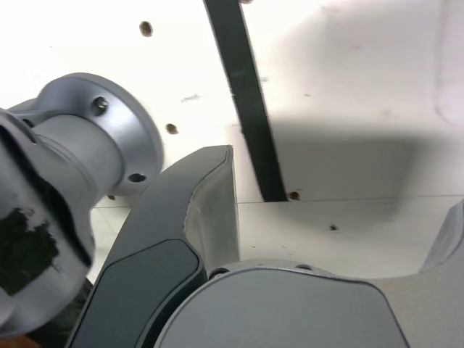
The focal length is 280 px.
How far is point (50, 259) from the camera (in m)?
0.16
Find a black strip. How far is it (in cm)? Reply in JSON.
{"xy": [226, 17], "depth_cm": 15.5}
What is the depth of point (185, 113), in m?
0.20
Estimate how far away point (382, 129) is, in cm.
16.7
